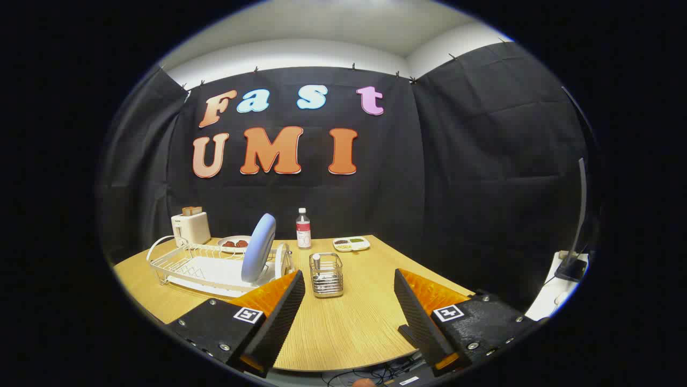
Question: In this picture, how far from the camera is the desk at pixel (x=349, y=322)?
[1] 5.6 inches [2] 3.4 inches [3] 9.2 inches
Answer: 3

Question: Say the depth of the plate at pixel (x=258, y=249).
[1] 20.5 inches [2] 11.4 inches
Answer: 2

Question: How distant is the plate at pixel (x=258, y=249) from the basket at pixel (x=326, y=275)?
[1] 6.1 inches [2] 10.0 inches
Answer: 1

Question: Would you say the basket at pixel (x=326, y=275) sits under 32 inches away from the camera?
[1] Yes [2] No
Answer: 1

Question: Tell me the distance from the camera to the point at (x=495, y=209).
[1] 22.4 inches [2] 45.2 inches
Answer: 1

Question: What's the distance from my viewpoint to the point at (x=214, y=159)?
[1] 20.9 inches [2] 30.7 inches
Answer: 2

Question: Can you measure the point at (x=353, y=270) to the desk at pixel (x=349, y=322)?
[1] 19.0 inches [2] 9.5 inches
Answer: 2

